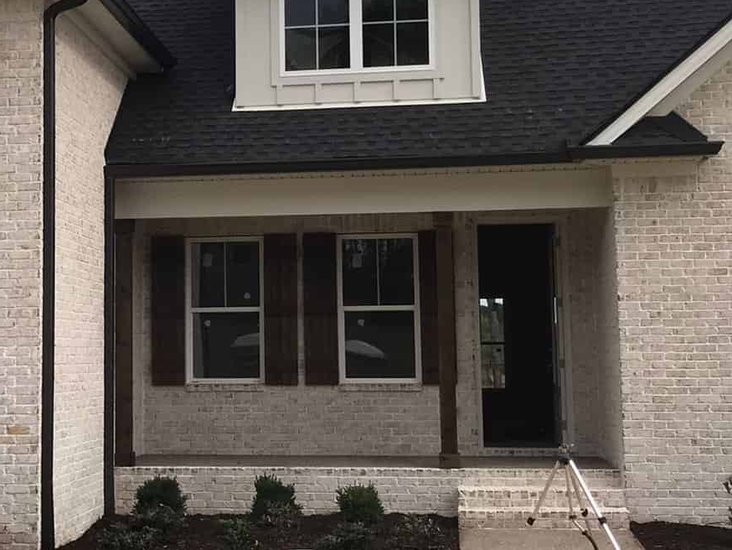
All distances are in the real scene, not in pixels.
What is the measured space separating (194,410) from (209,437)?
338mm

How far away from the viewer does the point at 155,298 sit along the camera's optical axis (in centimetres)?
1382

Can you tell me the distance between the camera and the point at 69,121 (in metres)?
11.1

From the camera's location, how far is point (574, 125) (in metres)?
12.5

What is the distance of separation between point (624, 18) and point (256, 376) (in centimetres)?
560

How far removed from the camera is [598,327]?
1340 centimetres

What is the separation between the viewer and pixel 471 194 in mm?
12480

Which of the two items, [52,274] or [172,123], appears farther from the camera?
[172,123]

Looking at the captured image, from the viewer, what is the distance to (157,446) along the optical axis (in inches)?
547

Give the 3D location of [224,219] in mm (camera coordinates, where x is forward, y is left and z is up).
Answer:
(13916, 1572, 616)

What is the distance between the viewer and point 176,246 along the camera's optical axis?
45.4 ft

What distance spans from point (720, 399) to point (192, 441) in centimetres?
546

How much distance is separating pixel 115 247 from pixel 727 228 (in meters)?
5.79

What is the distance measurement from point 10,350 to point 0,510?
1310 mm

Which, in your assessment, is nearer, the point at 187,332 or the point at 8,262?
the point at 8,262

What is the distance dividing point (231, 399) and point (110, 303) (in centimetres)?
217

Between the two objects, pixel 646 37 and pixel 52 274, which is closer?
pixel 52 274

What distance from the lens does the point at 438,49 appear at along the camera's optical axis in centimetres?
1328

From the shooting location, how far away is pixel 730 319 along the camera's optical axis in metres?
12.0

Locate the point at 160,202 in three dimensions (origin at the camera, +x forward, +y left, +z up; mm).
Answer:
(12588, 2068, 729)

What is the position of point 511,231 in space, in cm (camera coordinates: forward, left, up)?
(1437, -160, 48)
